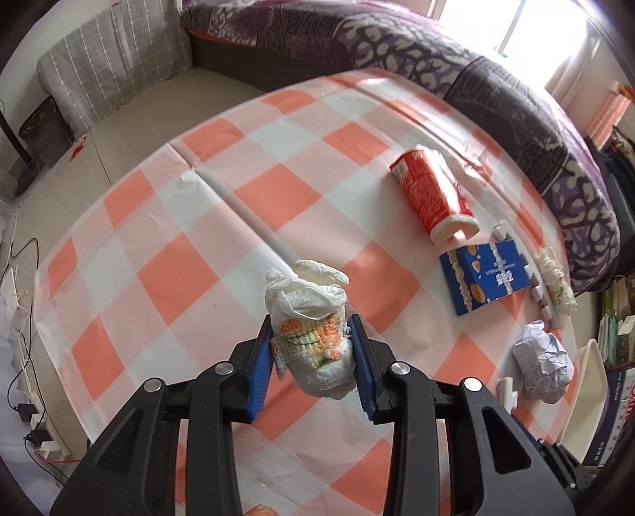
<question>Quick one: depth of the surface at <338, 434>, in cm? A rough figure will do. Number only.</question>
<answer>14</answer>
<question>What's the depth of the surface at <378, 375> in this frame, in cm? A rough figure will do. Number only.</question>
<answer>7</answer>
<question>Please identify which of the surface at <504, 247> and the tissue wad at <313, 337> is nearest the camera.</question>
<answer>tissue wad at <313, 337></answer>
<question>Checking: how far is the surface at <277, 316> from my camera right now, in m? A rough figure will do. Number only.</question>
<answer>0.10</answer>
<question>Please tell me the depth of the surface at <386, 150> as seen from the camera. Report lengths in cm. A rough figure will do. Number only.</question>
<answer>24</answer>
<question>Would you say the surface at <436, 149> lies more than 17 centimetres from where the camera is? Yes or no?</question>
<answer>Yes</answer>
